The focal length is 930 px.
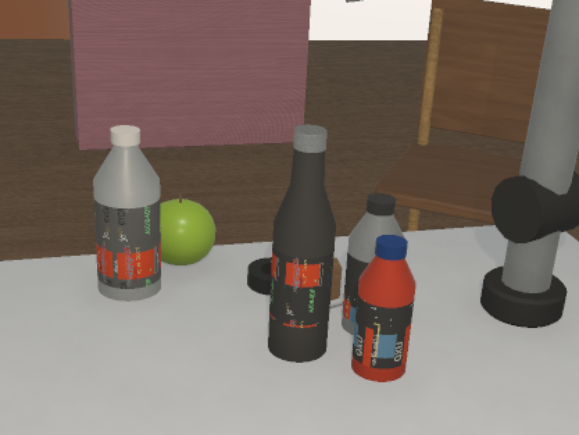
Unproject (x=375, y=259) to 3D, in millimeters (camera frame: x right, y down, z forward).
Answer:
(81, 39, 867)

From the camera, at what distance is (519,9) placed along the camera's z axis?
2.293m

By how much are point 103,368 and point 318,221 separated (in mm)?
249

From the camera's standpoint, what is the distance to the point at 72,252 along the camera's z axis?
2.834m

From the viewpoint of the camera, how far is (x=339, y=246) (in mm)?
1177

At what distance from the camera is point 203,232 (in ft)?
3.521

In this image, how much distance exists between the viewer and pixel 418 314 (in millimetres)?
1022

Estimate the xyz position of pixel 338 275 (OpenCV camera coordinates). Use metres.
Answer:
(0.054, 0.065, 1.030)

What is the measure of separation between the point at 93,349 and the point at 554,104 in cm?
51.9

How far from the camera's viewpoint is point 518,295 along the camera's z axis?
1001mm

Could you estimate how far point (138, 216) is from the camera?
98.4 centimetres

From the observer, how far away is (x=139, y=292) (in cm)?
101.9

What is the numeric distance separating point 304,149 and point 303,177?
0.087ft

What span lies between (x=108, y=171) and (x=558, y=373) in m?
0.505

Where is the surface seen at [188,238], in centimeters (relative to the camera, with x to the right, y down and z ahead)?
(-11.4, 2.4, 106.4)

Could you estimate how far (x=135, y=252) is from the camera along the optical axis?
998mm
